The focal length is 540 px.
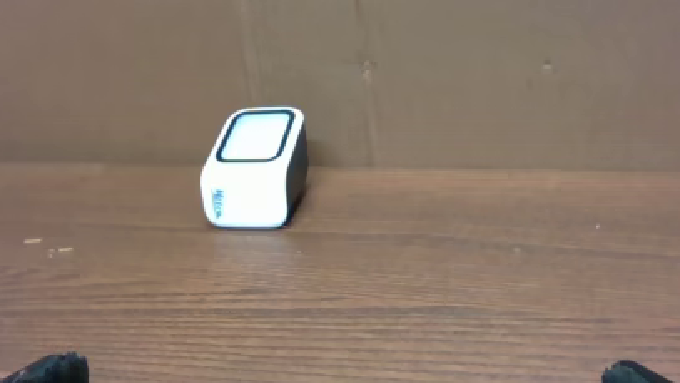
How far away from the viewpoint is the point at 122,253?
1.752 feet

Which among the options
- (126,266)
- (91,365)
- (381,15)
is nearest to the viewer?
(91,365)

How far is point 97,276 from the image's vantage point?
49.9cm

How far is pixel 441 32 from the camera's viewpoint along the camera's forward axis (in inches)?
22.82

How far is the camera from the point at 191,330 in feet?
1.360

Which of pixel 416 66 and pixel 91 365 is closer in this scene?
pixel 91 365

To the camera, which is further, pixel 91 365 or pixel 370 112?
pixel 370 112

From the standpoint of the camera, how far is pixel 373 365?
0.362m

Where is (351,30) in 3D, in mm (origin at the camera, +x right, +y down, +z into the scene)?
(13, -180, 607)

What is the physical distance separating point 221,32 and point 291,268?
0.327 meters

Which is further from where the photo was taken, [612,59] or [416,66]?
[416,66]

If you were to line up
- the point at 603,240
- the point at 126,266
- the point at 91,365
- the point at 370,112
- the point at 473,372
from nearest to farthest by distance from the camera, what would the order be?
1. the point at 473,372
2. the point at 91,365
3. the point at 603,240
4. the point at 126,266
5. the point at 370,112

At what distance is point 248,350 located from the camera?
1.274 feet

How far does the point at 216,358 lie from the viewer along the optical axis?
1.261ft

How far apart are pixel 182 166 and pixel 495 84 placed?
41.8 centimetres

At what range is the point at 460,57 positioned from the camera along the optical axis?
58.6cm

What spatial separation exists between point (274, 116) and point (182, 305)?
9.31 inches

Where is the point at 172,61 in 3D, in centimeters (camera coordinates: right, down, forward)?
(-21.3, -16.6, 69.0)

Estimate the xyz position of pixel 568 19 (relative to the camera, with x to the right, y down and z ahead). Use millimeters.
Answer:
(230, -173, 539)

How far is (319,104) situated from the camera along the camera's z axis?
65.7 centimetres

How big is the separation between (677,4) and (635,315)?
12.33 inches

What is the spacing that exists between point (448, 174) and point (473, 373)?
0.316m

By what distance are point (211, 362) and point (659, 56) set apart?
0.501 m
